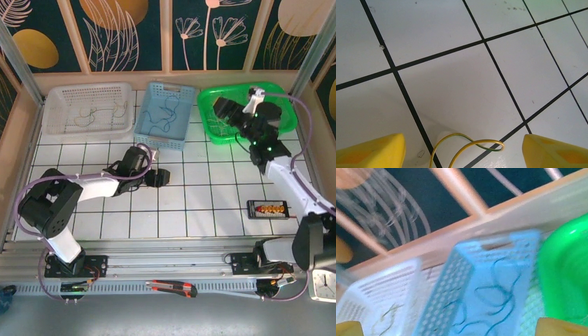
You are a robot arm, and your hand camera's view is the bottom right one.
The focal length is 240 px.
**At what distance from the camera does the green basket @ (576, 278) appear?
[1] 23.9 cm [2] 16.4 cm [3] 35.0 cm [4] 51.1 cm**
[3] 35.0 cm

**Which way is the green basket @ (576, 278) from the fingertips, left or right, and how far?
[1] 19.4 cm to the right [2] 19.4 cm to the left**
[1] 19.4 cm to the right

